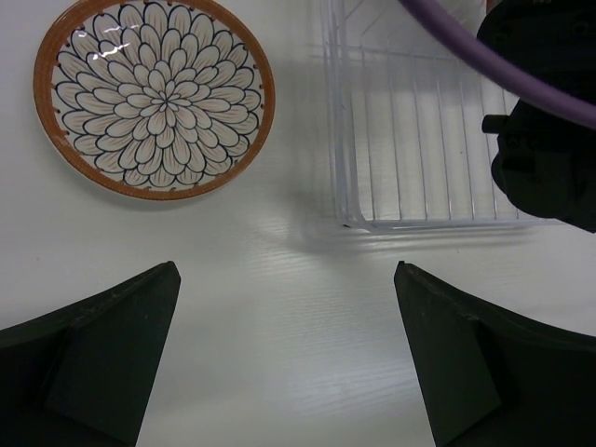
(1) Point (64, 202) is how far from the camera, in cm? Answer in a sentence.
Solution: The distance from the camera to point (64, 202) is 31.7 cm.
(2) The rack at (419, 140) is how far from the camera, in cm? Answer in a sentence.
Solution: The distance from the camera to the rack at (419, 140) is 41.8 cm.
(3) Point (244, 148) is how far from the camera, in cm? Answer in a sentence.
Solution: The distance from the camera to point (244, 148) is 34.8 cm.
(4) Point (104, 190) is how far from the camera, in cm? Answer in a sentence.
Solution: The distance from the camera to point (104, 190) is 32.7 cm.
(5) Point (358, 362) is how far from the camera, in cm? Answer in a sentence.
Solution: The distance from the camera to point (358, 362) is 36.2 cm.
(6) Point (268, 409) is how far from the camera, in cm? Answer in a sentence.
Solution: The distance from the camera to point (268, 409) is 33.6 cm.
